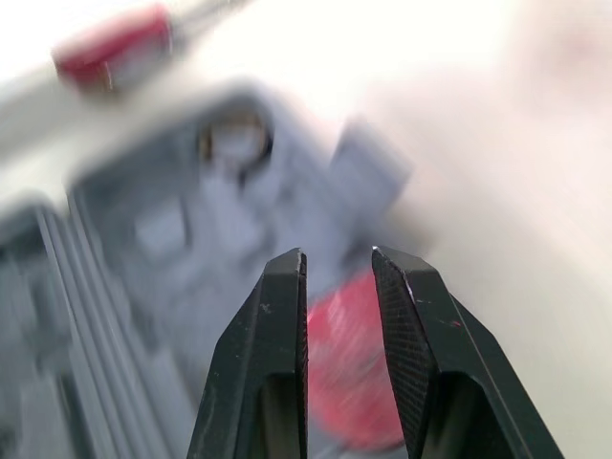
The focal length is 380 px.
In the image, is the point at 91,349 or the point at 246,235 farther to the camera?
the point at 246,235

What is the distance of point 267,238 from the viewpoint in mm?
181

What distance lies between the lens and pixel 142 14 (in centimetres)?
29.8

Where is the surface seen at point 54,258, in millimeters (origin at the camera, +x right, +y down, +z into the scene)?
(-120, 13, 175)

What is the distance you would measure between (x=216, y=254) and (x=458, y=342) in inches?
5.48

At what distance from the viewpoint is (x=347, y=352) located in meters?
0.138

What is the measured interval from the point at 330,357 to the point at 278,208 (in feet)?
0.262

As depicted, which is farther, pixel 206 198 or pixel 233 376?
pixel 206 198

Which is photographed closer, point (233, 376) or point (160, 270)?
point (233, 376)

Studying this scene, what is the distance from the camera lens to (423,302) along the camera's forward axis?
0.222ft

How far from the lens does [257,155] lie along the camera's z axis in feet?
0.672

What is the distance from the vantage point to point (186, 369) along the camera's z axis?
15.4 centimetres

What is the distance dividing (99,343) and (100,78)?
206 millimetres

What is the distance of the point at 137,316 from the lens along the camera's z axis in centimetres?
17.0

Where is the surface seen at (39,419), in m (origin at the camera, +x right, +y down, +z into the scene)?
(-0.106, 0.074, 0.146)

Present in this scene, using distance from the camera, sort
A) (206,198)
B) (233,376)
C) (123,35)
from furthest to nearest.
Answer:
(123,35)
(206,198)
(233,376)

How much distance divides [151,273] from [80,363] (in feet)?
0.158

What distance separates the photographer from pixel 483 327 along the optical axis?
6.4 centimetres

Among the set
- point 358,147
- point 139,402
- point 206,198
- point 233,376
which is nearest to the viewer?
point 233,376

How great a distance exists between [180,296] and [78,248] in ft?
0.189

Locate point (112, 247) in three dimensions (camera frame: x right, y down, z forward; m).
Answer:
(-0.100, 0.008, 0.190)

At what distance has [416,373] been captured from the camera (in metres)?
0.065
